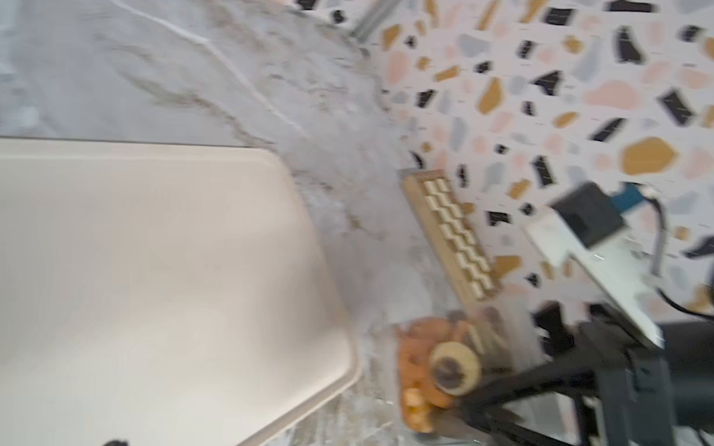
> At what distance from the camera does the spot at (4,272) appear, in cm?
Roughly 23.2 cm from the viewpoint.
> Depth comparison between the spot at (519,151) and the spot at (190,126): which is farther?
The spot at (519,151).
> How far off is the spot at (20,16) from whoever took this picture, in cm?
It's roughly 31.6 cm from the lens.
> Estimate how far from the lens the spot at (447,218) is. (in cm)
Its depth is about 70.2 cm.
